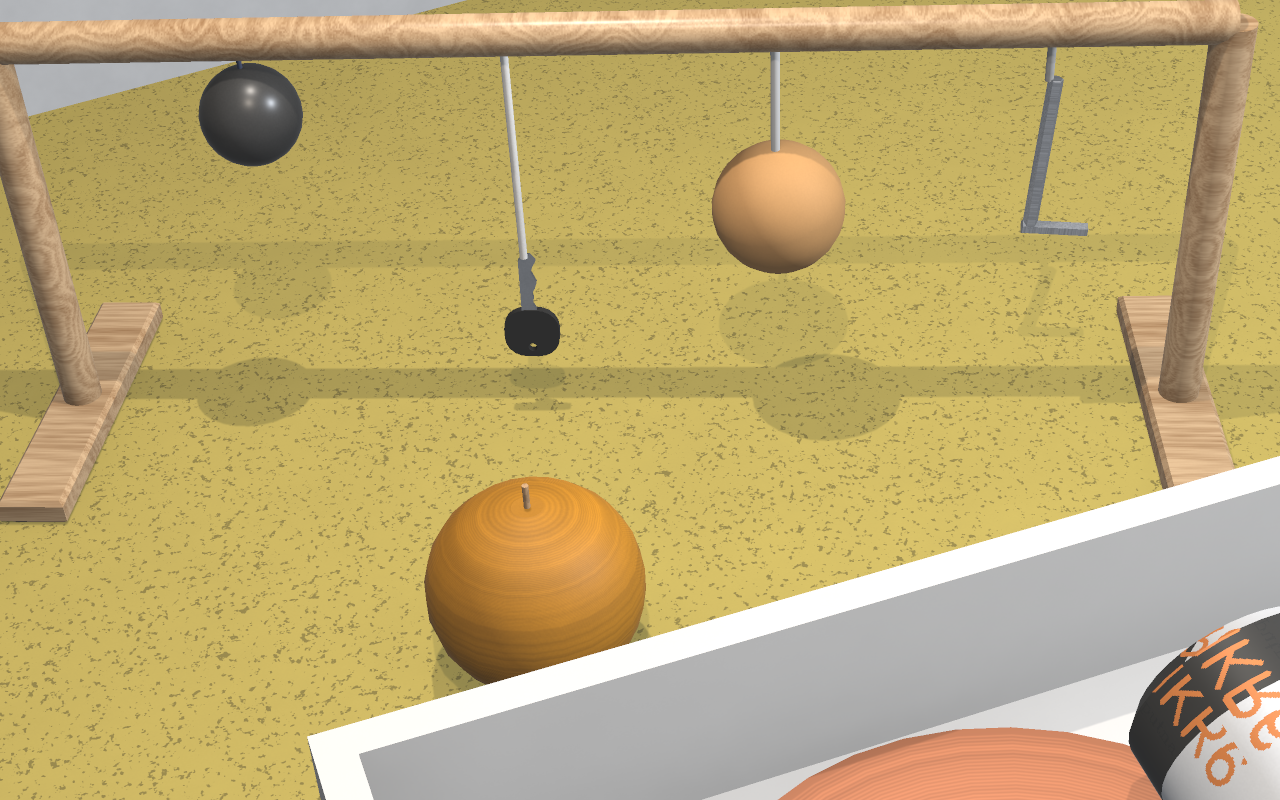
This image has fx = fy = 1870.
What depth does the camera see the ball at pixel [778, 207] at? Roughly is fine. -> about 30 inches
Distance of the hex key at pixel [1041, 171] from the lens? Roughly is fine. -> about 31 inches
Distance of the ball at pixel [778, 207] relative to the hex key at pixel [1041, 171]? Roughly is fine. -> about 4 inches
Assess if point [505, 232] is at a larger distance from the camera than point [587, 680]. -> yes
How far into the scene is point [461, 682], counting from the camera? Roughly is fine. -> about 29 inches
